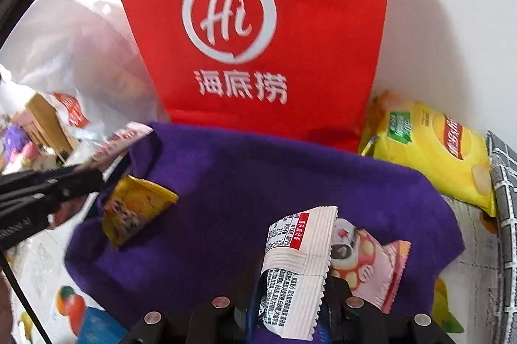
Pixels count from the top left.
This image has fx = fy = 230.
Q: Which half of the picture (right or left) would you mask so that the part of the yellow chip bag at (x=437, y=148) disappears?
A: right
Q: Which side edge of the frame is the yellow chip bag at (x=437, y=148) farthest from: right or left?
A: left
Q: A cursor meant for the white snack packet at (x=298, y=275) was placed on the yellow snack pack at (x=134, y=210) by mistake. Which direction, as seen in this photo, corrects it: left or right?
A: right
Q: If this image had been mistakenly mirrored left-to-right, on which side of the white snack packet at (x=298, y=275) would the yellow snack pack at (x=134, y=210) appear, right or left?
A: right
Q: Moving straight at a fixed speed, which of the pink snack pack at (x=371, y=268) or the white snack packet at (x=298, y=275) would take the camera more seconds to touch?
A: the pink snack pack
